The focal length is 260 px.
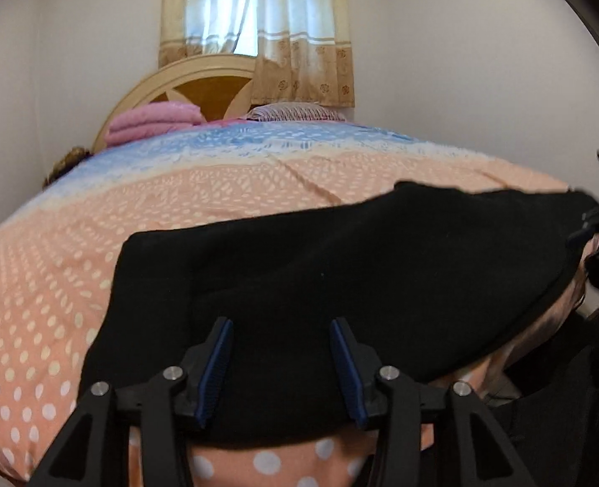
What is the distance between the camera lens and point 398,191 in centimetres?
20.1

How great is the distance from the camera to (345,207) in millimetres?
194

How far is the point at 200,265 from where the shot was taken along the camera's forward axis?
0.136 metres

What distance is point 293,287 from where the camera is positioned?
127mm

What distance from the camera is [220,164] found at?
0.431 metres

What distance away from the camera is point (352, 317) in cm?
11.9

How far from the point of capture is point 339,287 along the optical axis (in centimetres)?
13.0

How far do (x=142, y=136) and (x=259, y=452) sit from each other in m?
1.493

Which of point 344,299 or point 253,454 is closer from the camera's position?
point 253,454

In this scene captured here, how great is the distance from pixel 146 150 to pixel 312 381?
88.9 cm

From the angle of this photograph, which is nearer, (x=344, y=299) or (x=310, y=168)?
(x=344, y=299)

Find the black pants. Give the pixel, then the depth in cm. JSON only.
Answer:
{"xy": [329, 275], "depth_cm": 13.4}

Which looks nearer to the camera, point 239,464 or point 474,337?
point 239,464

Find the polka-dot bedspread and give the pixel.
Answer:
(57, 300)

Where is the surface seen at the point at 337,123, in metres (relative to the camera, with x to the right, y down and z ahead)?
(0.229, -0.696, 1.368)

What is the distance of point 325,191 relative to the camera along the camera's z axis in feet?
0.962

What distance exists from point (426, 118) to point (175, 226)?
2132mm

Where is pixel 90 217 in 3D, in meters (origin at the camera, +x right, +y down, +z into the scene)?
(-0.266, -0.039, 0.248)

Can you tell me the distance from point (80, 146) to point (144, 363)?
6.936 ft
